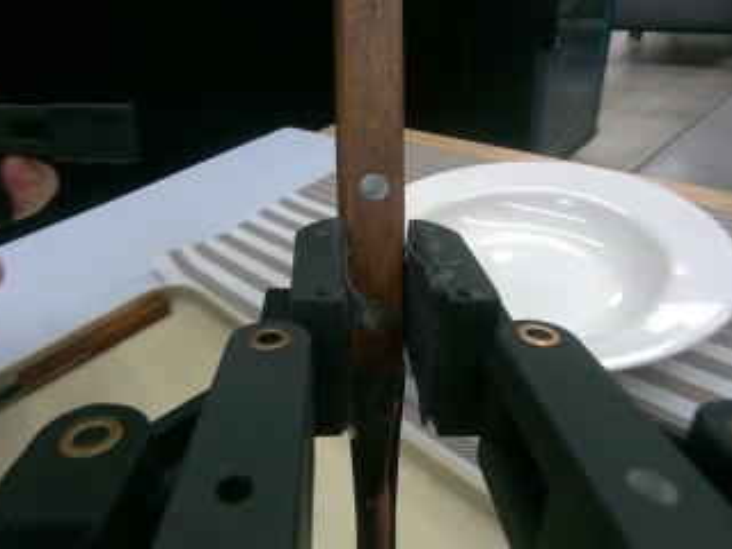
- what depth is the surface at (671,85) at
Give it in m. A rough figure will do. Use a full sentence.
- From the lens, the surface at (671,85) is about 2.68 m away.
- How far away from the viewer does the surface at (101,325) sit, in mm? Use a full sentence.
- The estimated depth of the surface at (101,325) from the camera is 309 mm.
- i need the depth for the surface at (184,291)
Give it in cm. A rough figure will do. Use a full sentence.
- The surface at (184,291) lies at roughly 33 cm from the camera.
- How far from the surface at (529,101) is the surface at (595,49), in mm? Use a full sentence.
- The surface at (595,49) and the surface at (529,101) are 495 mm apart.
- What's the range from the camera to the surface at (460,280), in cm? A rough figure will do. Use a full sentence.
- Looking through the camera, the surface at (460,280) is about 8 cm away.
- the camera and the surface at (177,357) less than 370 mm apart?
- Yes
